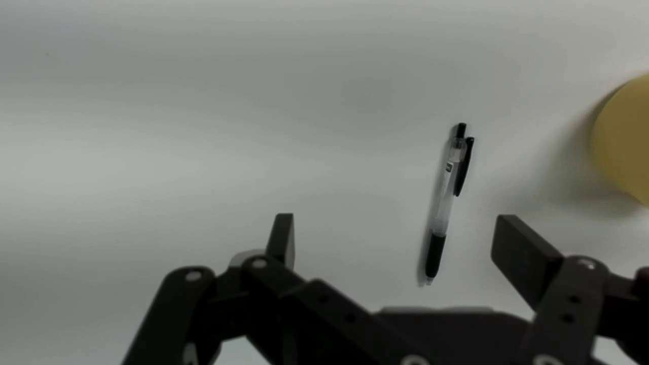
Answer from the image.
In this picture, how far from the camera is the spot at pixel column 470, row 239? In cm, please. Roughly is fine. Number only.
31
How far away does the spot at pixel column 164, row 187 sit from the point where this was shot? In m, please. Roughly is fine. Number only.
0.31
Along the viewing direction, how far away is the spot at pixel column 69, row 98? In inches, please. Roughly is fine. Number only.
11
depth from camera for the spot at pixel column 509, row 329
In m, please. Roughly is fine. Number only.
0.09
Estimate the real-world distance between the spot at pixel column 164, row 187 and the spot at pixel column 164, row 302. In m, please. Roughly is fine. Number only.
0.23
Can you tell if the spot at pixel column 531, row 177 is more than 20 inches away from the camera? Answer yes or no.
no
